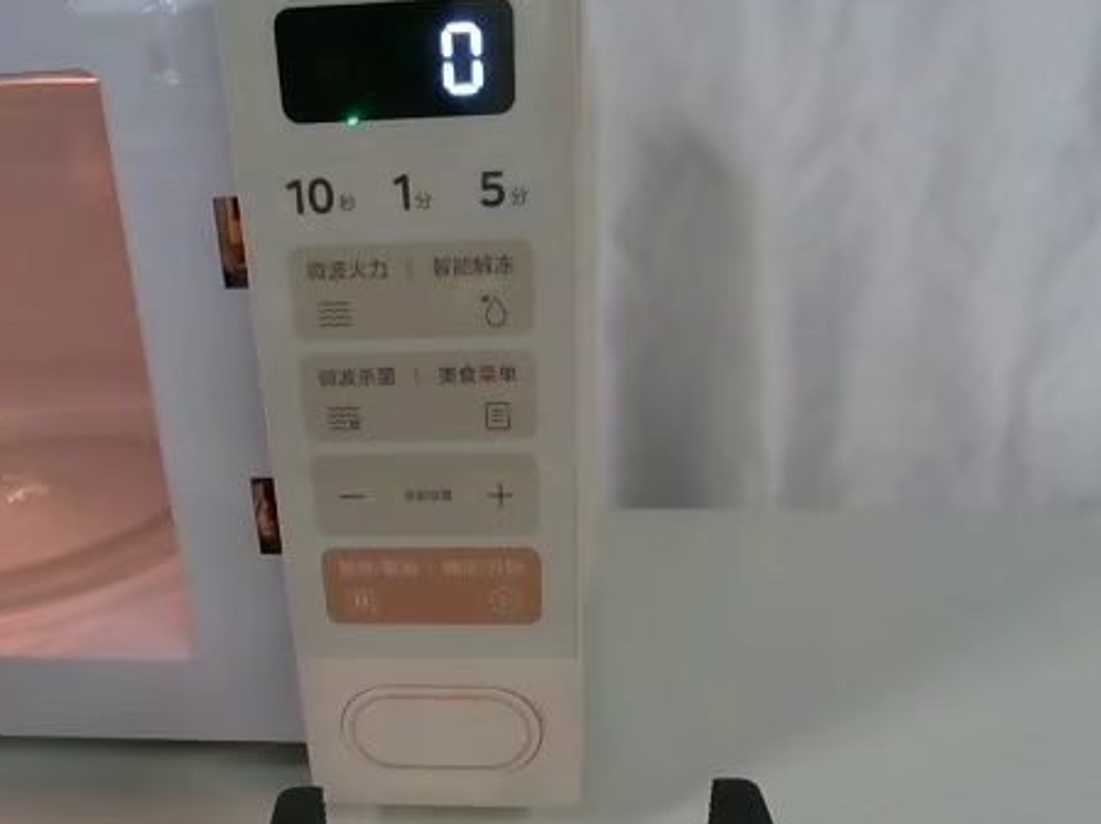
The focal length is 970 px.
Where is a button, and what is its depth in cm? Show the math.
Position in the image: (442, 729)
Endpoints: (344, 728), (540, 728)
Apparent size = 540 − 344 = 196 px
True size ≈ 5.7 cm
Depth = focal length × true size ÷ apparent size = 970 × 5.7 ÷ 196 = 28.2 cm
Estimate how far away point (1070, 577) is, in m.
0.43
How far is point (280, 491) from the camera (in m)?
0.25
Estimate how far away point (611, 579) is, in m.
0.45
